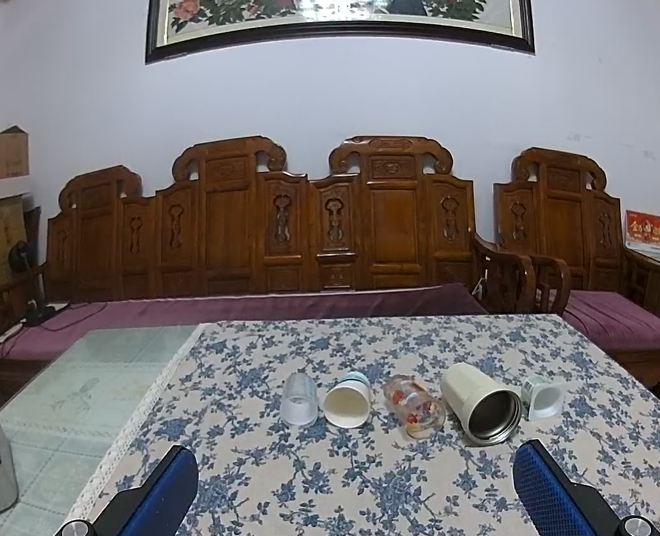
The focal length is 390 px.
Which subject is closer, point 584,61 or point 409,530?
point 409,530

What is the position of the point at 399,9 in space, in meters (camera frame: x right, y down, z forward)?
(0.284, -1.209, 1.509)

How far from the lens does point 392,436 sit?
20.90 inches

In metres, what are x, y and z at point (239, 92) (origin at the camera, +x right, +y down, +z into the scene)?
(-0.412, -0.808, 1.636)

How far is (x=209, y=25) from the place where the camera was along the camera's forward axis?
1.55m

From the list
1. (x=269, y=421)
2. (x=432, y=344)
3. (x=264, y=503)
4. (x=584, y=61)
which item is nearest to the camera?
(x=264, y=503)

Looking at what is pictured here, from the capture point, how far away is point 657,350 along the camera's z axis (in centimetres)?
101.2

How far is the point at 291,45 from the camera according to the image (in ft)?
5.20

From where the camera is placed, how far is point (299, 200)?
1.66 metres

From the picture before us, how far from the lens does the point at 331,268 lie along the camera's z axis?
1.65 metres

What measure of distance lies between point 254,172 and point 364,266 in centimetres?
63.2

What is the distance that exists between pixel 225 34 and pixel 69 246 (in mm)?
1287

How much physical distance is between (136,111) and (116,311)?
0.97 m

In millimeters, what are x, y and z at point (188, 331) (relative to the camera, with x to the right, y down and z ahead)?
(-369, 153, 962)

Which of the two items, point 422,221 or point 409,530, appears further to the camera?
point 422,221

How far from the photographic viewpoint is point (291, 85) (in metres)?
1.62

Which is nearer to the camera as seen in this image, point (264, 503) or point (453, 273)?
point (264, 503)

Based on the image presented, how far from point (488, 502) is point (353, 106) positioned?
62.88 inches

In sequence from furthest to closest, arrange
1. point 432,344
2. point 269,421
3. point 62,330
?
point 62,330 > point 432,344 > point 269,421

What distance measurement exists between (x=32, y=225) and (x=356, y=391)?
2143mm

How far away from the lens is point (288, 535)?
0.36 m

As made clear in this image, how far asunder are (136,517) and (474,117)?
1.84 meters

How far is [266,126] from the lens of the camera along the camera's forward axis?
1662 millimetres
